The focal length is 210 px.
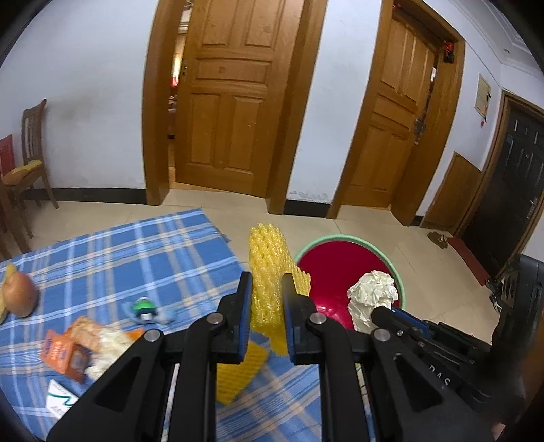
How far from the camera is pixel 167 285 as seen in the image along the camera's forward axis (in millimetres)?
271

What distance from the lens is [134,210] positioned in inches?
49.65

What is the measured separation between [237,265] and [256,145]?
4.151 ft

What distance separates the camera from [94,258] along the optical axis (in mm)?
266

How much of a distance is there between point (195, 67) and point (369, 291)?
1621 mm

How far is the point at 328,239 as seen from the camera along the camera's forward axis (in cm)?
43.4

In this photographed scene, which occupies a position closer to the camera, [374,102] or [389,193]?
[374,102]

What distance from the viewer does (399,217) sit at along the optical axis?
181.2cm

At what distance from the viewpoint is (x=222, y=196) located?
1594 mm

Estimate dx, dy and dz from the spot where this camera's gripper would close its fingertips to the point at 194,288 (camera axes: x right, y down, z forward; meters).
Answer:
(-0.107, 0.057, 0.149)

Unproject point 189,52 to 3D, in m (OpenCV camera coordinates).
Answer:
(-0.570, -1.223, 1.028)

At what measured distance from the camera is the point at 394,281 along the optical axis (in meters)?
0.371

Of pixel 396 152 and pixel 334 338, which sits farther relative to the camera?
pixel 396 152

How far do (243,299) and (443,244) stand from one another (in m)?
2.269

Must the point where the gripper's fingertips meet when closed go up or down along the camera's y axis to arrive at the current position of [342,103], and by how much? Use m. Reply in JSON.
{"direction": "up", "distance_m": 0.781}

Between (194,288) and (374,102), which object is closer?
(194,288)

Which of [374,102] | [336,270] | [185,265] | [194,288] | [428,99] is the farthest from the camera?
[428,99]

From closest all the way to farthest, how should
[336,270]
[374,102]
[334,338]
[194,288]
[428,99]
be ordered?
[334,338] < [194,288] < [336,270] < [374,102] < [428,99]

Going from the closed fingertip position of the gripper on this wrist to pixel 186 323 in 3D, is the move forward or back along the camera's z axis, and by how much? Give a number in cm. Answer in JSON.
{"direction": "forward", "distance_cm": 10.0}

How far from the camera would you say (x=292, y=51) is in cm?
100.2

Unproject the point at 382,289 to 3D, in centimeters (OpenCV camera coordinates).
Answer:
(10.8, 6.1, 17.1)

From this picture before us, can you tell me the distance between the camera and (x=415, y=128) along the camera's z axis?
1.451 metres

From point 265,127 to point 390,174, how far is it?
1265 mm

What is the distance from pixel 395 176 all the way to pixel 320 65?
4.421 ft

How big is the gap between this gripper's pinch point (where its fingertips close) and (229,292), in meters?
0.176

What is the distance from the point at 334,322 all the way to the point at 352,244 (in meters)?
0.399

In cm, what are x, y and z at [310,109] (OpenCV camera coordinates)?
(24.4, -68.3, 108.7)
